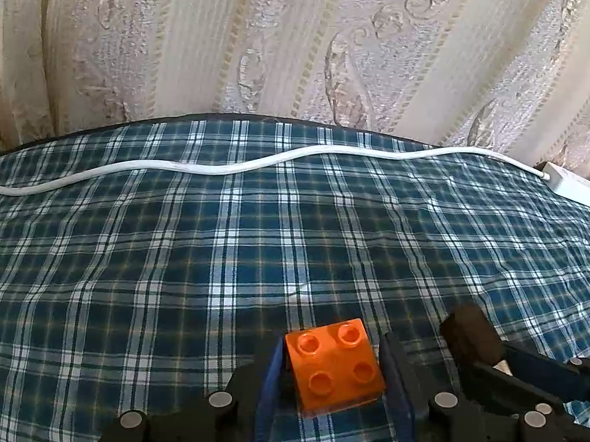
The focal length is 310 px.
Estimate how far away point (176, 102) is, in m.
0.225
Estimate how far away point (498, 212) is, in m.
0.249
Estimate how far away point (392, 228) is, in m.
0.201
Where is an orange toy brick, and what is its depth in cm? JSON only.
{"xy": [336, 368], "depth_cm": 10.6}
